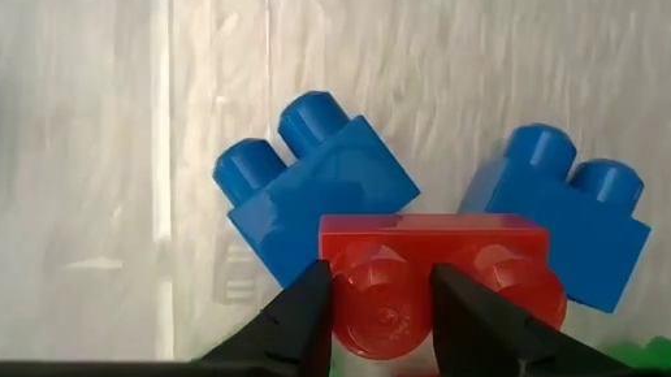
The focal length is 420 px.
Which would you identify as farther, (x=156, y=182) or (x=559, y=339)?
(x=156, y=182)

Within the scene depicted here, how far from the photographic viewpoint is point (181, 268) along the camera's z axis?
0.183 metres

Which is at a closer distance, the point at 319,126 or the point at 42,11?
the point at 319,126

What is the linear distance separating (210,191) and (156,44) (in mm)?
69

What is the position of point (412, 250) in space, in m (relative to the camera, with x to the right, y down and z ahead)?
(0.020, 0.016, 0.108)

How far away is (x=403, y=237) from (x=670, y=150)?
0.170 metres

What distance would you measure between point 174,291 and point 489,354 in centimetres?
15.2

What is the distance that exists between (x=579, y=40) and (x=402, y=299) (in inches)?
6.82

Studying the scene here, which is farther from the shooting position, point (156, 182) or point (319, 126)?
point (156, 182)

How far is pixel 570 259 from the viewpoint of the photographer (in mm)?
159

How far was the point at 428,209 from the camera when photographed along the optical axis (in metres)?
0.191

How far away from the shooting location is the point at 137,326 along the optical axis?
18.1 centimetres

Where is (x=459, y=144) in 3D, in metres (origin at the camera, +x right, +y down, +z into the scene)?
(0.056, -0.020, 0.193)

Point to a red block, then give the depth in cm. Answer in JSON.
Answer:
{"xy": [384, 304], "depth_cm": 9.1}

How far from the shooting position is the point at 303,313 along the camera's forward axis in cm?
7.4

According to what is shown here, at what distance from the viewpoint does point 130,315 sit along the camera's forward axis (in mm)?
181

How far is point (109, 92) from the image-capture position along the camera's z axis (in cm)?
18.5

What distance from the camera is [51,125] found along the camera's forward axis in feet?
0.601
